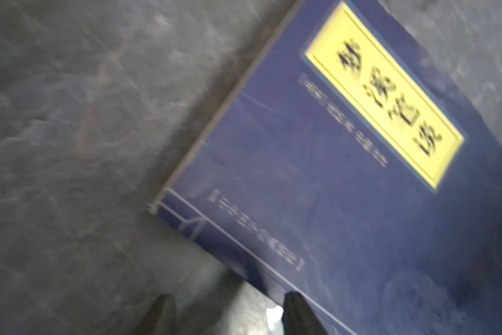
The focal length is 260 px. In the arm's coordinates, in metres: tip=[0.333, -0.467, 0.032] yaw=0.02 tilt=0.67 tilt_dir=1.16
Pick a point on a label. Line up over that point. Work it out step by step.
Label: at (347, 53)
Spot straight below the gripper: (211, 295)
Error right in the picture ≈ 0.058 m
Error up in the picture ≈ 0.098 m
Picture right, in the arm's axes = (cos(yaw), sin(yaw)) = (cos(0.02), sin(0.02)) = (1.000, 0.020)
Picture up, in the arm's axes = (-sin(yaw), cos(yaw)) = (-0.020, 1.000)
Move = error right × picture right + error up × picture up = 0.058 × (1.000, 0.020) + 0.098 × (-0.020, 1.000) = (0.056, 0.099) m
Goal = tip + move = (0.333, -0.467) + (0.056, 0.099) = (0.389, -0.368) m
Distance to move = √(0.056² + 0.099²) = 0.114 m
Already lined up (within 0.02 m)? 0.114 ≥ 0.02, so no
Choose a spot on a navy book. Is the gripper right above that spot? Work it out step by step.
Navy book: at (347, 184)
Spot straight below the gripper: (211, 295)
Error right in the picture ≈ 0.057 m
Error up in the picture ≈ 0.042 m
Picture right, in the arm's axes = (cos(yaw), sin(yaw)) = (cos(0.02), sin(0.02)) = (1.000, 0.020)
Picture up, in the arm's axes = (-sin(yaw), cos(yaw)) = (-0.020, 1.000)
Move = error right × picture right + error up × picture up = 0.057 × (1.000, 0.020) + 0.042 × (-0.020, 1.000) = (0.056, 0.043) m
Goal = tip + move = (0.333, -0.467) + (0.056, 0.043) = (0.389, -0.424) m
Distance to move = √(0.056² + 0.043²) = 0.071 m
Lined up (within 0.02 m)? 0.071 ≥ 0.02, so no
